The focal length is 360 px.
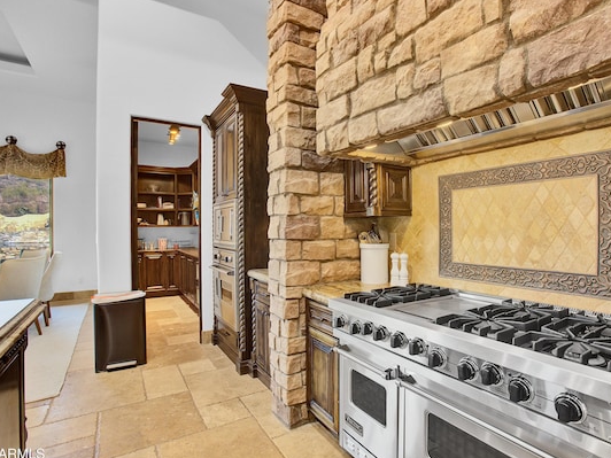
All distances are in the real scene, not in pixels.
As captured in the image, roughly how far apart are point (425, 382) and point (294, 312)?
1086 millimetres

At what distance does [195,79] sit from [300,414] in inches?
148

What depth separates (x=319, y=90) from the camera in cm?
221

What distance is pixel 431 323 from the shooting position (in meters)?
1.53

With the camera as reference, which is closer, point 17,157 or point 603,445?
point 603,445

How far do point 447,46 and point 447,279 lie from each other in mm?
1364

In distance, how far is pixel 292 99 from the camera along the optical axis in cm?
242

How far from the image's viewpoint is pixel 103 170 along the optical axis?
4.10 m

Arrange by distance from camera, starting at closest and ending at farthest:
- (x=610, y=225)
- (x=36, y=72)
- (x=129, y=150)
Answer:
(x=610, y=225) → (x=129, y=150) → (x=36, y=72)

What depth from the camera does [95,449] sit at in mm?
2254

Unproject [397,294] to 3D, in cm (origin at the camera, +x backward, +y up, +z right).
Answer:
(-205, -38, 53)

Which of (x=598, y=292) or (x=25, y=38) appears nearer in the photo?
(x=598, y=292)

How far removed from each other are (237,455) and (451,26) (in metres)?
2.41

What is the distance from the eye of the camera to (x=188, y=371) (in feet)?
11.2

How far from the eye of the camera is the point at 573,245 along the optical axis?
1.58 metres

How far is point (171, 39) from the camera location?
380 centimetres

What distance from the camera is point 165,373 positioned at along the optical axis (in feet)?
11.0

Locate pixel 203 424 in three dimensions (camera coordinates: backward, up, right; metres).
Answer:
(-2.48, -1.31, -0.67)

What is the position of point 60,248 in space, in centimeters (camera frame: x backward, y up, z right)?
(-677, -35, -432)

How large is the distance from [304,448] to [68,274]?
20.7ft

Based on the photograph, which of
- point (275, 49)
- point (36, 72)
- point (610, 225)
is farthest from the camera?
point (36, 72)

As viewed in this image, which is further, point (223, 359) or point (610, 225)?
point (223, 359)

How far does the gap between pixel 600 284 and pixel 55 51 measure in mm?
6089
